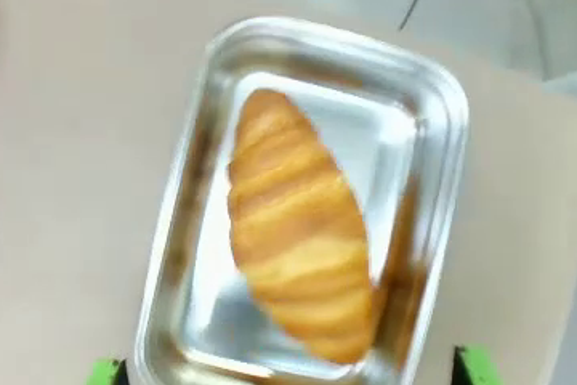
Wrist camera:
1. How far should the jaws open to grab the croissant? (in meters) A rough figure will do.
0.06 meters
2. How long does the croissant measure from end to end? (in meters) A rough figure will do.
0.13 meters
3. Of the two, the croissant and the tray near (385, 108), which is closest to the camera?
The croissant
